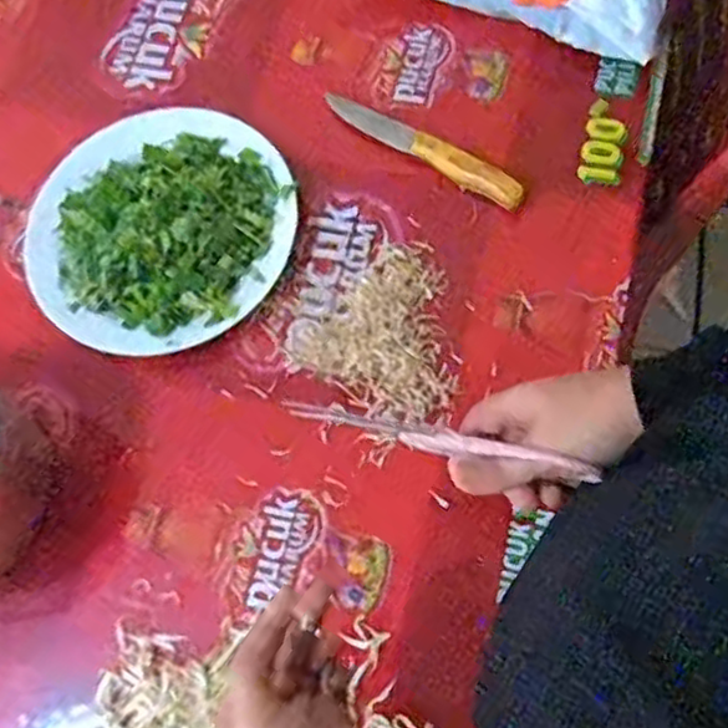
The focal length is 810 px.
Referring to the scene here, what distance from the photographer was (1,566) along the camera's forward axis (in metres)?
0.64

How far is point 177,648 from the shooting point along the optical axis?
589 mm

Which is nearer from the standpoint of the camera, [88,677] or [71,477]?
[88,677]

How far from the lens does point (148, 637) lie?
0.60 metres

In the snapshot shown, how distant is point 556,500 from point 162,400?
34.0 centimetres

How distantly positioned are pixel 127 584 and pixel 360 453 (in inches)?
7.46

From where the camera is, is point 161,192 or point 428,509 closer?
point 428,509

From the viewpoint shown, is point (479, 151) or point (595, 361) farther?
point (479, 151)

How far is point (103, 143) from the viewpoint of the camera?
28.20 inches

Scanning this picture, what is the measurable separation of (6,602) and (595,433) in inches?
17.75

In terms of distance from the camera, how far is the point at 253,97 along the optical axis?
743mm

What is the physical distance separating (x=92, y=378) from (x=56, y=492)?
0.09 m

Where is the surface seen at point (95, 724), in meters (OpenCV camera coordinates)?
(-0.179, 0.244, 0.589)

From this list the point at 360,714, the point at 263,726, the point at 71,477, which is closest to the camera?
the point at 263,726

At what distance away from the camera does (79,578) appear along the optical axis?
62.5 centimetres

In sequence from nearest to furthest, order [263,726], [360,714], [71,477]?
[263,726]
[360,714]
[71,477]

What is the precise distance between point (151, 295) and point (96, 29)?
31.0 centimetres

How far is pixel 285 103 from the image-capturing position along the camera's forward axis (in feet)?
2.42

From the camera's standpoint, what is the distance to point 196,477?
0.64 meters

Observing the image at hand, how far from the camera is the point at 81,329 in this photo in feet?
2.20

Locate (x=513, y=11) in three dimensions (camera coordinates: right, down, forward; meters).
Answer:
(0.130, -0.307, 0.683)

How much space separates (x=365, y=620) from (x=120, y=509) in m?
0.21

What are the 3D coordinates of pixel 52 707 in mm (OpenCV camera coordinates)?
(-211, 236, 600)
